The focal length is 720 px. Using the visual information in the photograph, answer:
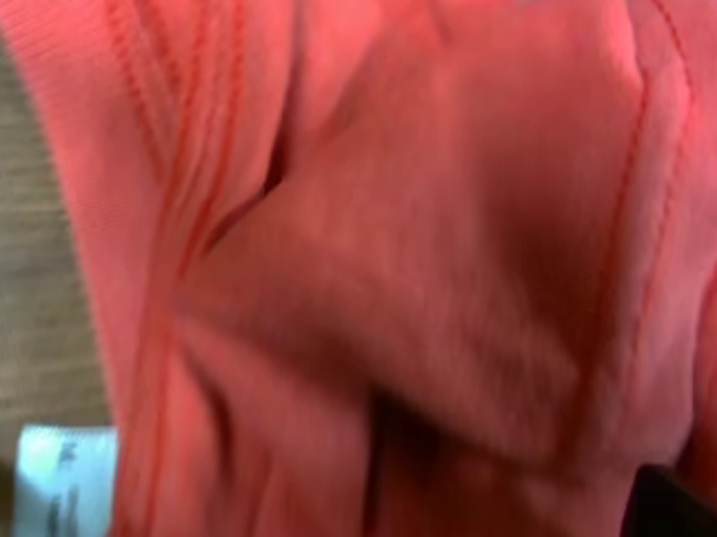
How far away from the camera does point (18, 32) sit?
0.327 ft

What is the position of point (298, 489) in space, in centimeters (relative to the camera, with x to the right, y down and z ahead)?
(-0.9, 3.3, 10.7)

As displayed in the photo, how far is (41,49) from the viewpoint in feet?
0.333

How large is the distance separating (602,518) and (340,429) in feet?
0.131

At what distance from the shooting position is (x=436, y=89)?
10.1 centimetres

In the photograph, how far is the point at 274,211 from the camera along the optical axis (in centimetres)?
9.8

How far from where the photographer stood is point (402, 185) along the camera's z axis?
0.099 m

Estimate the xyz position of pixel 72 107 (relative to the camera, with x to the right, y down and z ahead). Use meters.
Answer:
(-0.044, -0.024, 0.105)

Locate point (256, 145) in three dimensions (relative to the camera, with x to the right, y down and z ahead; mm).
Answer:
(-15, -18, 104)

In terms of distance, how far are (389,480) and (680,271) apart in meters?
0.051

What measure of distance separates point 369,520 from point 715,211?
0.216ft

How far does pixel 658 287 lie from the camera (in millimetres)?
98

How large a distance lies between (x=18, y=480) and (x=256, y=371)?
0.136 ft

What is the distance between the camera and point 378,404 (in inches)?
4.18

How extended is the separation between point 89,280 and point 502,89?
0.067 meters

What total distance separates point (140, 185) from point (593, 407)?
2.87 inches

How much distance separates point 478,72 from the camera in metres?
0.101

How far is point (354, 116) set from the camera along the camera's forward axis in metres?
0.108
